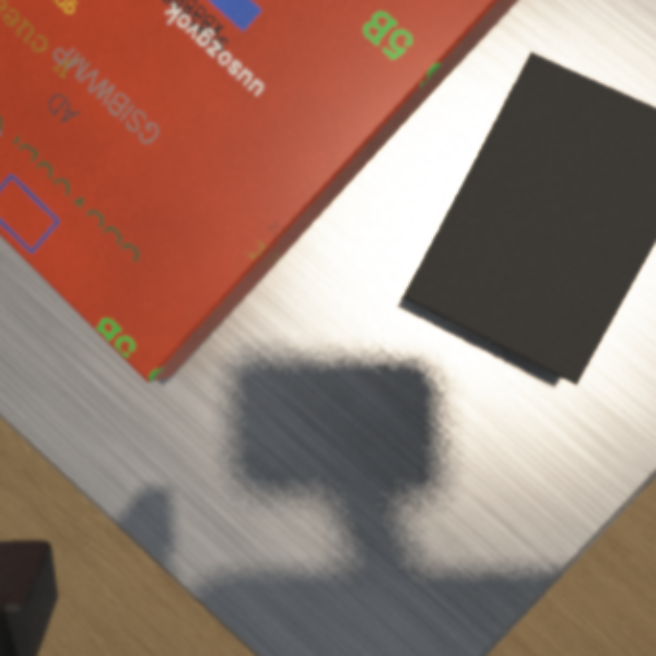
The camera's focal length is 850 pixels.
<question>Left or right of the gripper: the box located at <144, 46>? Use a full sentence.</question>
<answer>From the hand's current position, the box located at <144, 46> is to the left.</answer>
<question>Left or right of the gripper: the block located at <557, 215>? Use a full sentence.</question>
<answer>From the hand's current position, the block located at <557, 215> is to the right.</answer>
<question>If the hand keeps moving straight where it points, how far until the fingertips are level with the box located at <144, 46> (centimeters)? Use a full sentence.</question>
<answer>To be level with the box located at <144, 46>, the gripper must still advance 10.6 cm.</answer>
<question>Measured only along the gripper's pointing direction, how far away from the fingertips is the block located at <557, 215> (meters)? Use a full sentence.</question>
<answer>Depth-wise, along the approach, the block located at <557, 215> lies in front of the fingers by 0.078 m.</answer>
